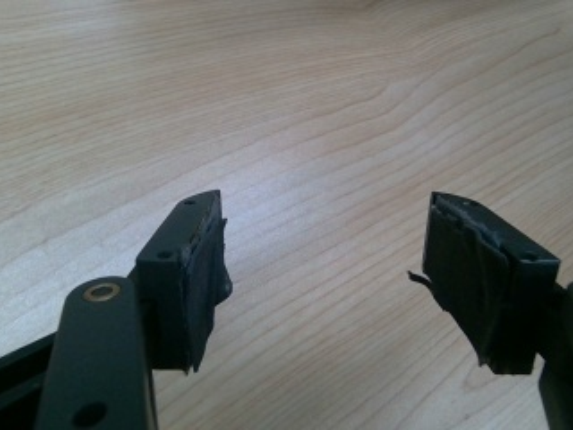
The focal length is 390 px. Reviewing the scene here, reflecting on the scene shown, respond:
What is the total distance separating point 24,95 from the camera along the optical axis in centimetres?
14.3

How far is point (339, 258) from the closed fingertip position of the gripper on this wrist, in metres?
0.047

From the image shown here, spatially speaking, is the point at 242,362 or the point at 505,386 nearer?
the point at 242,362

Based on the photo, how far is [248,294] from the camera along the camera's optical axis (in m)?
0.140

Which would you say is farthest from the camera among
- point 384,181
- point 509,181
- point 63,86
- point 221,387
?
point 509,181

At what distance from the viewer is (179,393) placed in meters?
0.123

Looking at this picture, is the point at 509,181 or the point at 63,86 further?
the point at 509,181

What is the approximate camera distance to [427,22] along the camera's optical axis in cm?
22.1

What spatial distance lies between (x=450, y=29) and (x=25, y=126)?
22.1 cm

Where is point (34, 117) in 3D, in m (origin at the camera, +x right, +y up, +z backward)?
(-0.092, 0.036, -0.141)

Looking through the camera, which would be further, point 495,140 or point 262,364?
point 495,140

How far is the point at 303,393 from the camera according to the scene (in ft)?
0.438

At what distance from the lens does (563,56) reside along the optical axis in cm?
24.6

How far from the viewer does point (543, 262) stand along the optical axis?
0.213 ft

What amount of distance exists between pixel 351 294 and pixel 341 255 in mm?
16

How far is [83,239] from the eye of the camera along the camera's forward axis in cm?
13.1

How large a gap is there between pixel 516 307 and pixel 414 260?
9.6 cm

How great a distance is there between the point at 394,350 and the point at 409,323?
1.3cm

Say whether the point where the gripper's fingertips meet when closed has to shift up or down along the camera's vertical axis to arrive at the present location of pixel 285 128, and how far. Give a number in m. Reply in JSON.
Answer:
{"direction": "up", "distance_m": 0.040}

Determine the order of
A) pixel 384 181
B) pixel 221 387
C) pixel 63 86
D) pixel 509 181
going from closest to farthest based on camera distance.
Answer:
1. pixel 221 387
2. pixel 63 86
3. pixel 384 181
4. pixel 509 181

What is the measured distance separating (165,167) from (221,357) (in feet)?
0.238

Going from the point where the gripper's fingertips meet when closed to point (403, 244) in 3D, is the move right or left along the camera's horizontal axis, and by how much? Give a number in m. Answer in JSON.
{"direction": "right", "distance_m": 0.040}

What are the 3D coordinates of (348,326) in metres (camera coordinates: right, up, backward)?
(0.023, -0.042, -0.146)

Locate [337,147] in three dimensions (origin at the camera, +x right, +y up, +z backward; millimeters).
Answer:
(23, 30, -173)

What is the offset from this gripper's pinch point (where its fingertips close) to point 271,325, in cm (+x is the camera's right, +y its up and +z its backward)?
(-1.5, -3.7, -2.7)

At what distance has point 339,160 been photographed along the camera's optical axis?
171 millimetres
